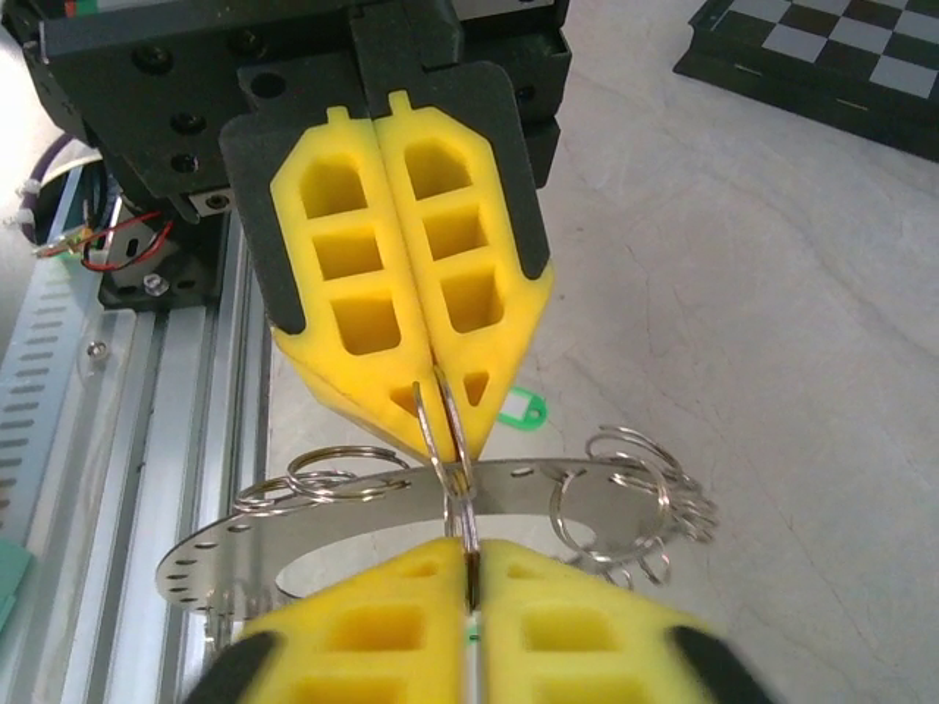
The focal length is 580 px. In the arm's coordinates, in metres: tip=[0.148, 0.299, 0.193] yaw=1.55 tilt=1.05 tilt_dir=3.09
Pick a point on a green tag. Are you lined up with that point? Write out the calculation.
Green tag: at (523, 411)
Where the gripper would land if lowered straight down: (446, 676)
Gap right in the picture ≈ 0.039 m
Gap up in the picture ≈ 0.126 m
Picture right, in the arm's axes = (cos(yaw), sin(yaw)) = (cos(1.55), sin(1.55)) = (0.021, 1.000)
Picture up, in the arm's axes = (-sin(yaw), cos(yaw)) = (-1.000, 0.021)
Move = gap right * picture right + gap up * picture up = 0.039 * (0.021, 1.000) + 0.126 * (-1.000, 0.021) = (-0.125, 0.042) m
New position = tip + move = (0.148, 0.299) + (-0.125, 0.042) = (0.023, 0.341) m
Distance to move = sqrt((-0.125)^2 + 0.042^2) = 0.132 m
Lined up (within 0.02 m)? 0.132 >= 0.02, so no
